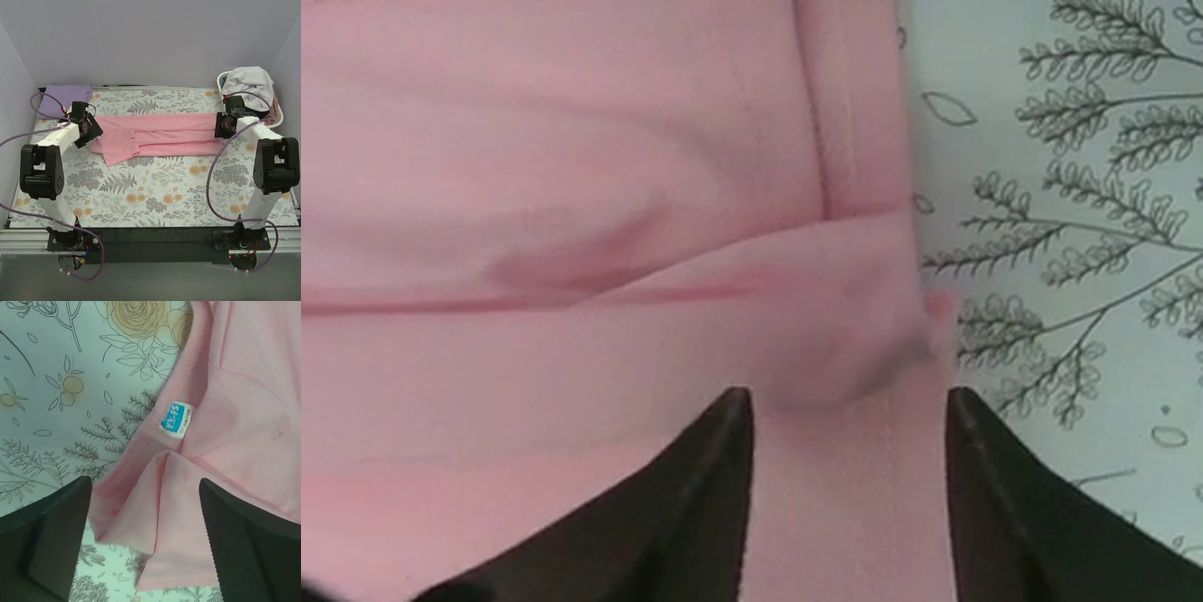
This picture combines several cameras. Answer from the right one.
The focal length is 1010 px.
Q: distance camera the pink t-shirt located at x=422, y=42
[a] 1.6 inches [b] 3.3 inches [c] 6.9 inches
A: c
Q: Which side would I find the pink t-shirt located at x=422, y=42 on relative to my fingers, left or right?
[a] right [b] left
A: b
